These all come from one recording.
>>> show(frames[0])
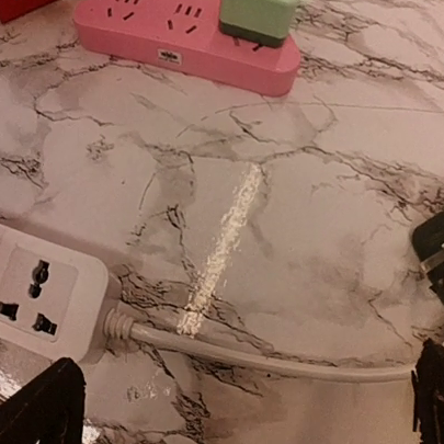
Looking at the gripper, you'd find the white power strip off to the left in this shot.
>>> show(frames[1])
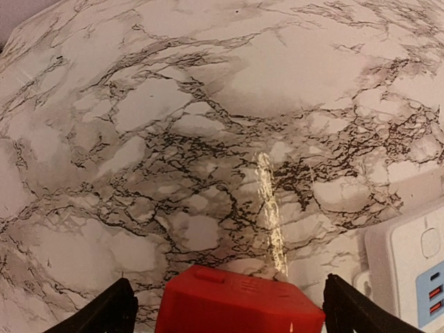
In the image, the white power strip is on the right.
